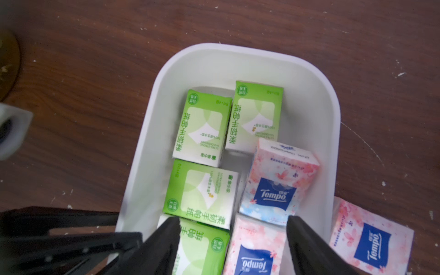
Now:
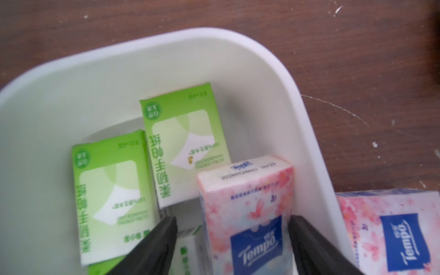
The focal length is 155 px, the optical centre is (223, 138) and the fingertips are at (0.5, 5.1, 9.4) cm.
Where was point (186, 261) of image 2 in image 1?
[229, 183]
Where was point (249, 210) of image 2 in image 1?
[277, 171]
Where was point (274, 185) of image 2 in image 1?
[299, 168]
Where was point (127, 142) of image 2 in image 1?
[221, 102]
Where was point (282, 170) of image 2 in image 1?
[310, 163]
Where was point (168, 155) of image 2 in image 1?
[242, 120]
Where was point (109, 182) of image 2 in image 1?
[203, 119]
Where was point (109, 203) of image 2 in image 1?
[199, 131]
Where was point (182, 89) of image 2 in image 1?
[265, 85]
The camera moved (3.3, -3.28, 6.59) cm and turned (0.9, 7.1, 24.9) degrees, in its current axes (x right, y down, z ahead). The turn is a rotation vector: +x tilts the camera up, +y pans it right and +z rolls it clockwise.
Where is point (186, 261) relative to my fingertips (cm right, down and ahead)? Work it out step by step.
Same point in image 1: (229, 183)
Lens distortion: small
Without the rotation = (229, 183) rotated by (-0.9, -7.1, -24.9) degrees = (229, 183)
Disparity in y = 183 - 261 = -78 px
Pixels from centre = 183 - 138 = 45 px
Depth = (focal length * move down - pixels from centre * move ahead) / disparity = (155 * (-3.28) - 45 * 6.59) / (-78) = (-508.4 - 296.55) / (-78) = -804.95 / (-78) = 10.3 cm
Right of the camera: about -2.5 cm
Down from the camera: about 7.7 cm
Offset = (right, down, depth) - fingertips = (-2.5, 7.7, 10.3) - (0.5, 5.1, 9.4) = (-3.0, 2.6, 0.9) cm
Between the fingers? no
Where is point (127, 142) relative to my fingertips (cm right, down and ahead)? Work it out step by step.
Same point in image 1: (221, 102)
Lens distortion: small
Without the rotation = (221, 102) rotated by (-0.9, -7.1, -24.9) degrees = (188, 112)
Disparity in x = 188 - 127 = 61 px
Pixels from centre = 188 - 223 = -35 px
Depth = (focal length * move right - pixels from centre * move ahead) / disparity = (155 * 3.3 - (-35) * 6.59) / 61 = (511.5 - (-230.65)) / 61 = 742.15 / 61 = 12.2 cm
Right of the camera = (x - centre x) * depth / focal length = (127 - 223) * 12.2 / 155 = -7.6 cm
Down from the camera = (y - centre y) * depth / focal length = (142 - 138) * 12.2 / 155 = 0.3 cm
Offset = (right, down, depth) - fingertips = (-7.6, 0.3, 12.2) - (0.5, 5.1, 9.4) = (-8.1, -4.8, 2.8) cm
Between the fingers? no
